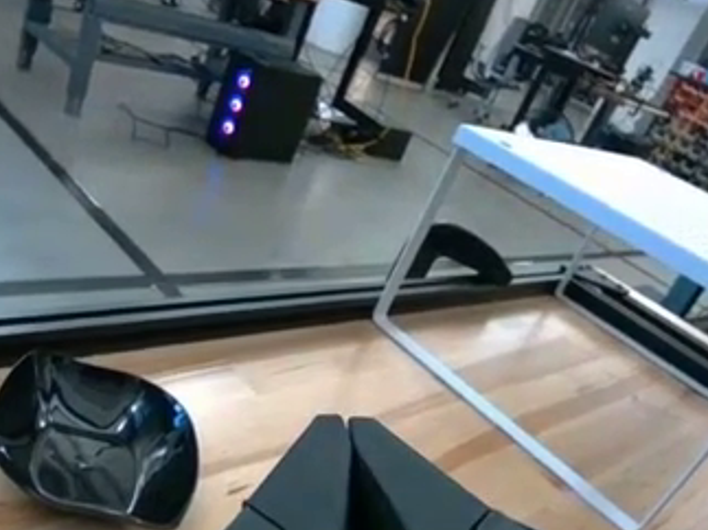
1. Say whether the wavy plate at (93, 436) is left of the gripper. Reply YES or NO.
YES
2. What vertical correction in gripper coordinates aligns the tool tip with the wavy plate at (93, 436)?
8.9 cm down
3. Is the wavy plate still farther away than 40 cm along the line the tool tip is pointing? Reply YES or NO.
NO
